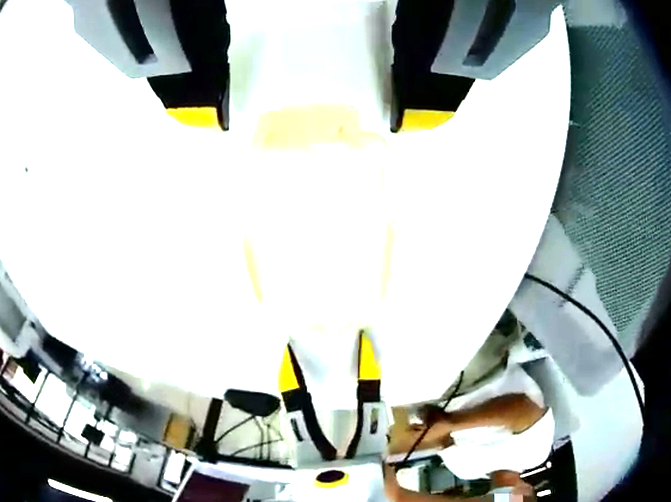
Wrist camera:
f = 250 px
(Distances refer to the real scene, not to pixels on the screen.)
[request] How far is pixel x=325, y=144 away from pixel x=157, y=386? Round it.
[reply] 3.82 metres
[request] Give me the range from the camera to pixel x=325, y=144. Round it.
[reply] 0.14 metres
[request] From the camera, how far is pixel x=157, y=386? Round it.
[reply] 2.42 metres
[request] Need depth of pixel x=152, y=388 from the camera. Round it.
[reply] 2.51 metres
